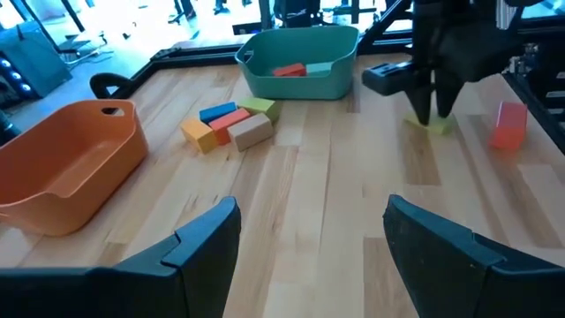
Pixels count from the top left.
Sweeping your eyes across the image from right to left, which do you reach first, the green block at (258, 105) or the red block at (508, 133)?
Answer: The red block.
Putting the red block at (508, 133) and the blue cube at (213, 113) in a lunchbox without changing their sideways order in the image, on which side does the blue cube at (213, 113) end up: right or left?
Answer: Left.
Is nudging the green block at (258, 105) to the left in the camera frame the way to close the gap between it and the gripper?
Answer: No.
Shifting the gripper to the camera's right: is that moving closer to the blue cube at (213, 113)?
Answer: No.
